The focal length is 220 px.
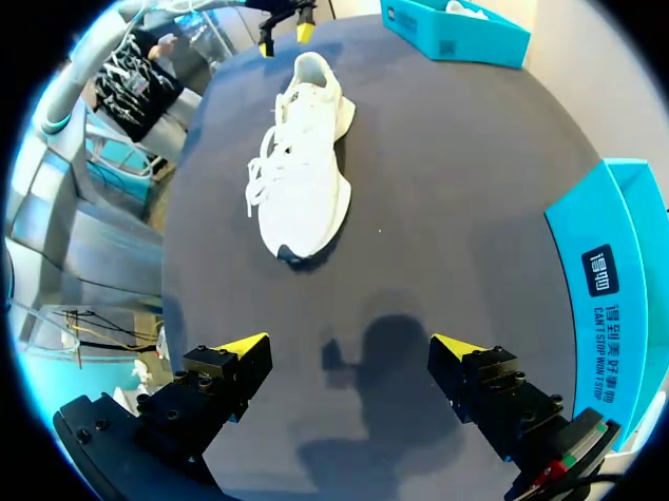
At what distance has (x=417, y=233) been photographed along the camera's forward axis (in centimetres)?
24.2

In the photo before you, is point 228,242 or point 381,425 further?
point 228,242

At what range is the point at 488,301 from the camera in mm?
202

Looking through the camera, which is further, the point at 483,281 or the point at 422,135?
the point at 422,135

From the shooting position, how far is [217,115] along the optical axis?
1.411 feet

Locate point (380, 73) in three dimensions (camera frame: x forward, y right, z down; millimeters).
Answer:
(339, 85, -363)

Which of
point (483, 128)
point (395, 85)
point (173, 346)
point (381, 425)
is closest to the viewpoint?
point (381, 425)

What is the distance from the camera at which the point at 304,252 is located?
0.22 m

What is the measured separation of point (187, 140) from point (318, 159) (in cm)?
47.3

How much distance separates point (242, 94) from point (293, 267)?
0.49m

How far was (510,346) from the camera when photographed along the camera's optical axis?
0.18 metres

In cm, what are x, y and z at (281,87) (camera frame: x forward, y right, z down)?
(39.5, -12.8, -37.2)

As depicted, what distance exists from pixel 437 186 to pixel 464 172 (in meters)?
0.05

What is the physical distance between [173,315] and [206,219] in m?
0.18

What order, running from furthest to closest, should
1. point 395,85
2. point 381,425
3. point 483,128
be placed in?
1. point 395,85
2. point 483,128
3. point 381,425

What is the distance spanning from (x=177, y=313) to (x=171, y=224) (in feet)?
0.59

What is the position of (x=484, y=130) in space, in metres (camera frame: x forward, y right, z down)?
(0.256, 0.235, -0.196)

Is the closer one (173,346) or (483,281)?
(483,281)

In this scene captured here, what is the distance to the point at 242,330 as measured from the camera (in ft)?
0.86

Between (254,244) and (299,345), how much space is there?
14.6 cm

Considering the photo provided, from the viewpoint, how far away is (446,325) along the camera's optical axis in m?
0.21

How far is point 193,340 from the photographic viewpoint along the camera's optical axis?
0.28 meters

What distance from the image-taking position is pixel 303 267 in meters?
0.27
